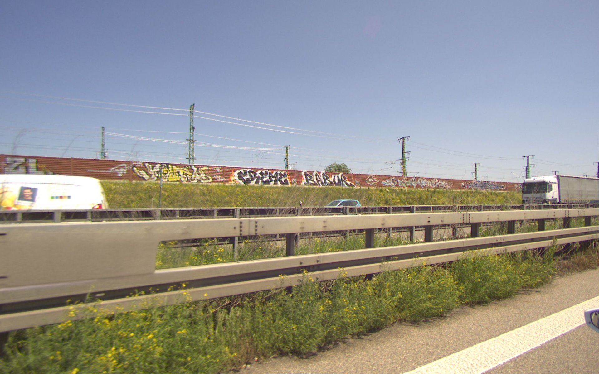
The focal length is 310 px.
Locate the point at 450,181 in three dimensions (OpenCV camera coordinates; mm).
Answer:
(29313, -1471, 60386)

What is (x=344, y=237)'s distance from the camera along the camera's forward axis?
20.4ft

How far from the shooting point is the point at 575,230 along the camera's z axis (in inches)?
291

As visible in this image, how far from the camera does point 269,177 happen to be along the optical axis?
40.6 m

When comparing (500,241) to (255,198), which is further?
(255,198)

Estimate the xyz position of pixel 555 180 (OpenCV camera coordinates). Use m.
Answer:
(27.67, -0.91, 33.45)

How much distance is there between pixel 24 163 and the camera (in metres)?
28.2

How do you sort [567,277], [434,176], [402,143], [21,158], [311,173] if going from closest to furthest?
[567,277] < [21,158] < [311,173] < [434,176] < [402,143]

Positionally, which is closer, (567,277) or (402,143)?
(567,277)

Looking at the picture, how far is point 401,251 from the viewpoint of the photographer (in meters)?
4.38

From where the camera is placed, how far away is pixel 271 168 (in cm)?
4084

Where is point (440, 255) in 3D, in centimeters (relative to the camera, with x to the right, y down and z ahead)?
(212, 97, 470)

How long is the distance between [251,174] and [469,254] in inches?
1427

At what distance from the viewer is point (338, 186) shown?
4425cm

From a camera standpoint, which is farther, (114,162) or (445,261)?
(114,162)

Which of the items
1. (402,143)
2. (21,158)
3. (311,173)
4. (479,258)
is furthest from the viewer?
(402,143)

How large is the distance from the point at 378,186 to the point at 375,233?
42213 mm

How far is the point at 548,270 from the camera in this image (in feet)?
18.6

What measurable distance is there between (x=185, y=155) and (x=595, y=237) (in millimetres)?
44130

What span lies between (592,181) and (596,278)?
150ft

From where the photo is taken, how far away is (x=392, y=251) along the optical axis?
4.26 m

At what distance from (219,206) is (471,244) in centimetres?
449

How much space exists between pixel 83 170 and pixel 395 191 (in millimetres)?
40530
